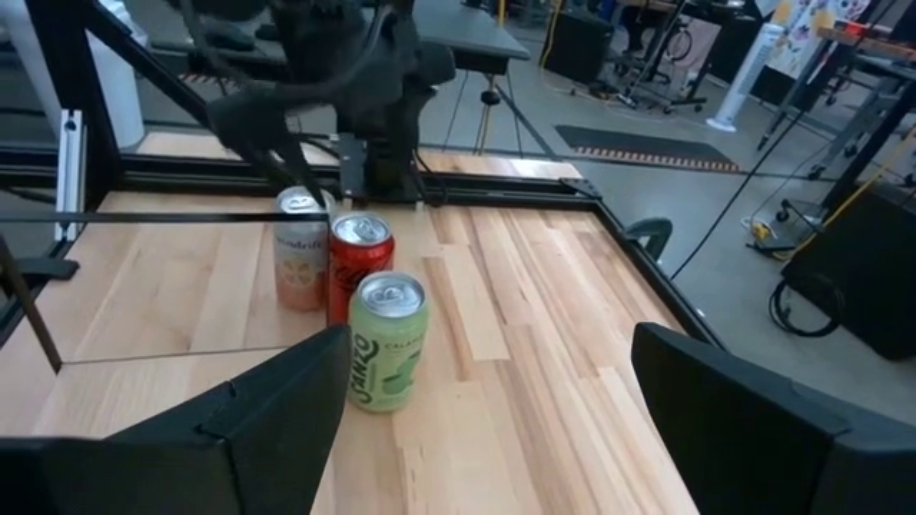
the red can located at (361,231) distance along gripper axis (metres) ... 0.32
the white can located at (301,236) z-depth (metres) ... 0.44
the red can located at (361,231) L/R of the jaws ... left
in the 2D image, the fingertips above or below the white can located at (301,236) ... below
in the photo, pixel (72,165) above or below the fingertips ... above
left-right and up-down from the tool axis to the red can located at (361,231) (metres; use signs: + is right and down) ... (-0.10, 0.07)
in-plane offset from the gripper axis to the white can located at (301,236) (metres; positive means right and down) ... (-0.16, 0.08)
